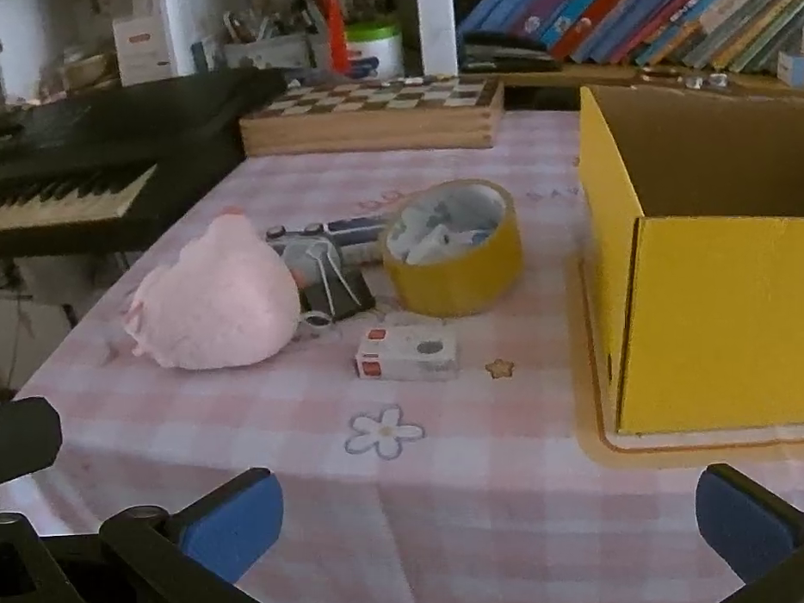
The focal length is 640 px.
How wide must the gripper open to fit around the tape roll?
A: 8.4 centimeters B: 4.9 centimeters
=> A
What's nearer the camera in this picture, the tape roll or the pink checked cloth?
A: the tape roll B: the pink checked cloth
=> B
